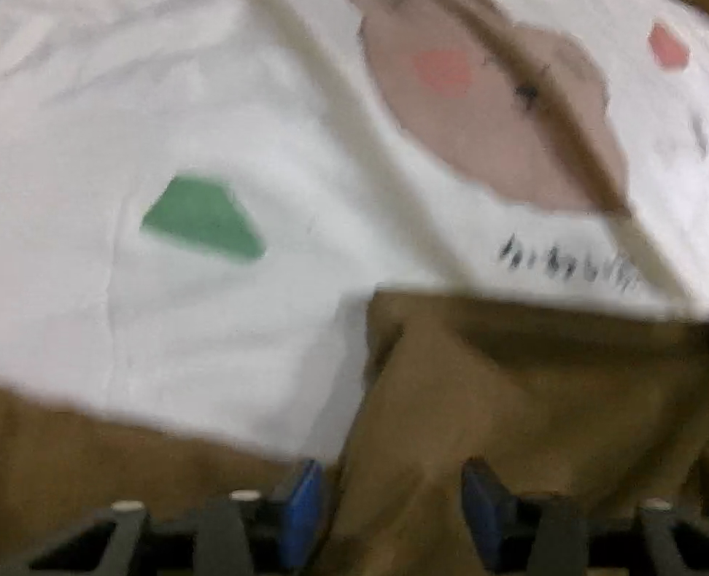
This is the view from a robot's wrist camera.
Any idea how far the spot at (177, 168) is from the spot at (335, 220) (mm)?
Around 83 mm
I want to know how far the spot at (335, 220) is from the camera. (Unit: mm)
Around 265 mm
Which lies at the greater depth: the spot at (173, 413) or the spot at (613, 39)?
The spot at (613, 39)
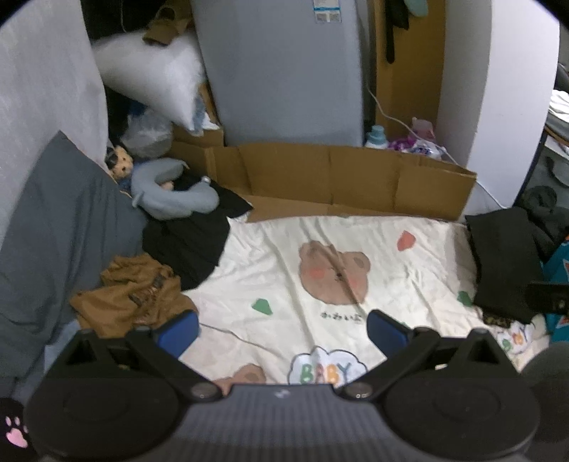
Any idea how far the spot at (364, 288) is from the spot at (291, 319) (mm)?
Around 203 mm
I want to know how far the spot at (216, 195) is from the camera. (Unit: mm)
Around 849 mm
